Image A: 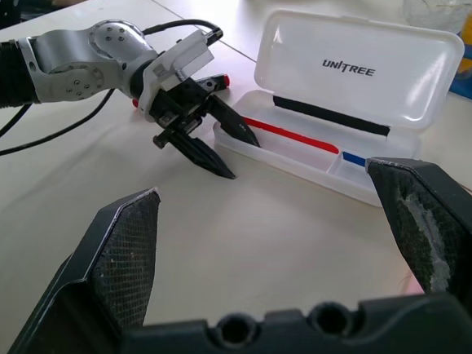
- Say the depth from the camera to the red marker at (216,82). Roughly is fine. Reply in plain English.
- It's 40 centimetres away.
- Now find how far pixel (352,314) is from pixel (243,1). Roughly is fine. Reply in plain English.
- ~65 centimetres
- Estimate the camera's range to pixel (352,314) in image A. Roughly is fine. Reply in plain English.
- I'd say 5 centimetres.
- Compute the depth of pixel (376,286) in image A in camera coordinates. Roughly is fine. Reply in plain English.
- I'd estimate 24 centimetres.
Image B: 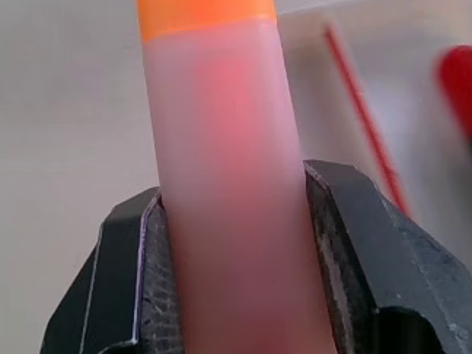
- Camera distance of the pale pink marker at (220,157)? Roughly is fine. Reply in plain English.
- Roughly 9 centimetres from the viewpoint.
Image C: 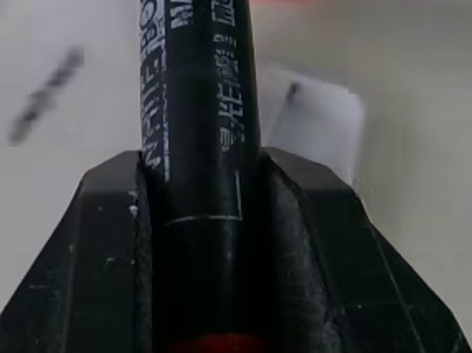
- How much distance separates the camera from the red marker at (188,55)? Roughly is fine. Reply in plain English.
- 10 centimetres.
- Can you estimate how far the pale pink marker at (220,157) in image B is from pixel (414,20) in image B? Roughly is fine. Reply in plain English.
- 13 centimetres or so.
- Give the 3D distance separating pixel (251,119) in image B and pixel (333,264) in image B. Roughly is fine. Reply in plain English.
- roughly 3 centimetres
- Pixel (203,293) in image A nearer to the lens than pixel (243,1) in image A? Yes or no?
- yes
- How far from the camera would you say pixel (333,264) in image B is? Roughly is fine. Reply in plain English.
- 8 centimetres, roughly.
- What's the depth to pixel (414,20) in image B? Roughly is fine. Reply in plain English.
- 20 centimetres or so.
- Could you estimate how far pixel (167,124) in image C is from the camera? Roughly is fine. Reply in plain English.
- Pixel (167,124) in image C sits about 9 centimetres away.
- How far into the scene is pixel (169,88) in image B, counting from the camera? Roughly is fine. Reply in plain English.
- It's roughly 9 centimetres from the lens.
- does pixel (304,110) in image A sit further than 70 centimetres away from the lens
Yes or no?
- no
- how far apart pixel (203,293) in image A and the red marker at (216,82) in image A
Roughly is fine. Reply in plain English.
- They're about 26 centimetres apart.
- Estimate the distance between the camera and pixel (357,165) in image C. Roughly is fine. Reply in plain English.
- That's 30 centimetres.
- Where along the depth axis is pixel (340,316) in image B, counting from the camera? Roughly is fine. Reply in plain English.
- Estimated at 8 centimetres.
